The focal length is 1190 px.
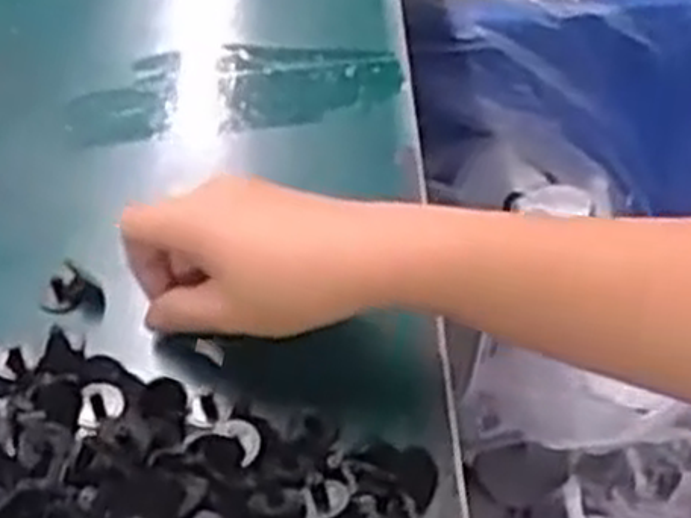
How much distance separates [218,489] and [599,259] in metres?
0.159

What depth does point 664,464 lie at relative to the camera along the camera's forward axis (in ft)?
2.409

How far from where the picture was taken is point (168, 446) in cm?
43.0

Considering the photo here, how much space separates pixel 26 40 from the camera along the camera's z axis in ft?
2.142

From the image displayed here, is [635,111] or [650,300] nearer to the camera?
[650,300]

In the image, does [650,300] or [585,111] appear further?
[585,111]

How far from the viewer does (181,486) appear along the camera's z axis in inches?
16.04

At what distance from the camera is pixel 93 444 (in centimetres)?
41.8

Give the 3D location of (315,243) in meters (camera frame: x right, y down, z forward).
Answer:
(-0.011, -0.006, 0.451)

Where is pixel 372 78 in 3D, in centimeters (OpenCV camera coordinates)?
(1.3, -9.1, 61.4)

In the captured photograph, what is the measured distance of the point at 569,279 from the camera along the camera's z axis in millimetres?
438

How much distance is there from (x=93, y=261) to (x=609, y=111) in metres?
0.491

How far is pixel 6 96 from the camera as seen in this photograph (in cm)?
62.9

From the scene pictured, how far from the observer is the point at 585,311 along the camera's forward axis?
440 millimetres

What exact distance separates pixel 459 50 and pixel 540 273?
47.3cm

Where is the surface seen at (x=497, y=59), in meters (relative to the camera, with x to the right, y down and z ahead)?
(0.110, -0.144, 0.888)

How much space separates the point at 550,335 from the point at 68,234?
0.233 meters

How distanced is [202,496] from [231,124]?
0.239 meters

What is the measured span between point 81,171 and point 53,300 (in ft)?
0.306

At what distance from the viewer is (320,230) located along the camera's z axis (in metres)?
0.454
